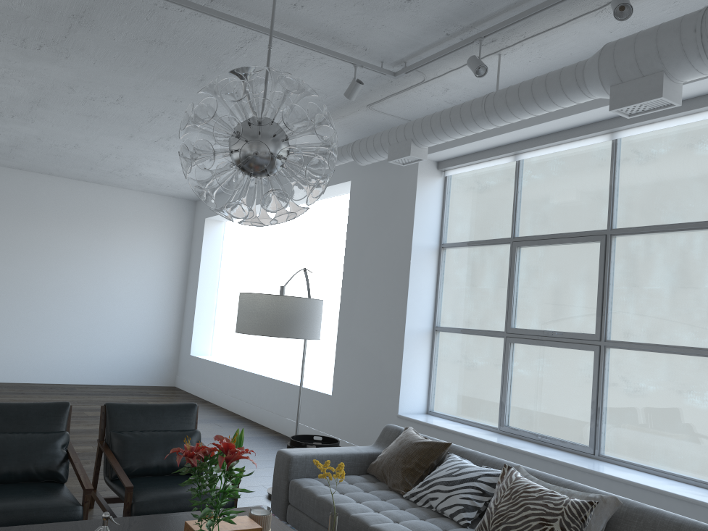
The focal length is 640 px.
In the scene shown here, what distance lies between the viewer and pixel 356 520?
127 inches

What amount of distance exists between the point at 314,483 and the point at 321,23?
2832 mm

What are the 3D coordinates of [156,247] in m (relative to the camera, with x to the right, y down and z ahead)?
(-3.34, -0.31, 10.88)

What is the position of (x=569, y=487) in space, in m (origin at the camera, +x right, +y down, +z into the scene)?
(1.06, 1.09, 3.16)

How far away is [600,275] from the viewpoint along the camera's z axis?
449 cm

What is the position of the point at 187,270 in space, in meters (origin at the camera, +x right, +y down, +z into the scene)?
(-2.90, 0.09, 11.15)

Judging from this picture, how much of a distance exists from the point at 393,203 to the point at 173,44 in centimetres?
250

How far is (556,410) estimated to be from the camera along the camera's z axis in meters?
15.9

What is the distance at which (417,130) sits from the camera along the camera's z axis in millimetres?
4778

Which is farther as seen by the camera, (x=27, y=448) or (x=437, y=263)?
(x=437, y=263)

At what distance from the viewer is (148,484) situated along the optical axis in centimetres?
381

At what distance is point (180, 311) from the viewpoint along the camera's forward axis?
11073 millimetres

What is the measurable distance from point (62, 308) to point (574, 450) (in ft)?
27.2

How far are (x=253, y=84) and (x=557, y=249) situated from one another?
51.9 ft

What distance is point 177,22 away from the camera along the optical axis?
4.23 meters

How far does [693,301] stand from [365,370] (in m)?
14.5

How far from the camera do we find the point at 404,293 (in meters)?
5.85

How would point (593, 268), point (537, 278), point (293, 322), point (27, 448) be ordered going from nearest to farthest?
point (293, 322) < point (27, 448) < point (537, 278) < point (593, 268)

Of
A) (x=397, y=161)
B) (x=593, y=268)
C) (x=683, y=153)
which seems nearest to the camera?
(x=397, y=161)

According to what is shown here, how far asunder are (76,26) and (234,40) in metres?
1.09

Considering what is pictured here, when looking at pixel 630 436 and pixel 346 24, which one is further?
pixel 630 436

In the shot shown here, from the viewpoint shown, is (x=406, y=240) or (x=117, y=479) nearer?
(x=117, y=479)

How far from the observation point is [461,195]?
15.8 m
